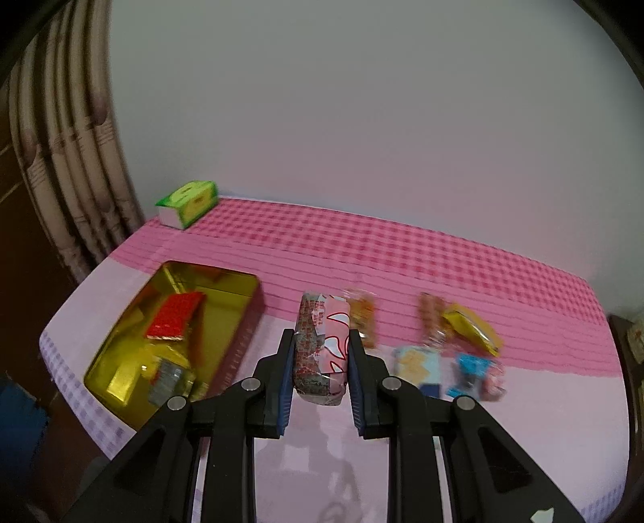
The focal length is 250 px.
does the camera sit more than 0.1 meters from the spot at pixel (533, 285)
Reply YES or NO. YES
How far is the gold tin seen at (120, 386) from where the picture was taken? 0.224 meters
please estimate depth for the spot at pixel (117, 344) 0.243 meters
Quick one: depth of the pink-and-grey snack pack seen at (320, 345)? 0.103 meters
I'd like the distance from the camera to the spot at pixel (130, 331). 0.268 meters
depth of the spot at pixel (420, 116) 0.346 meters
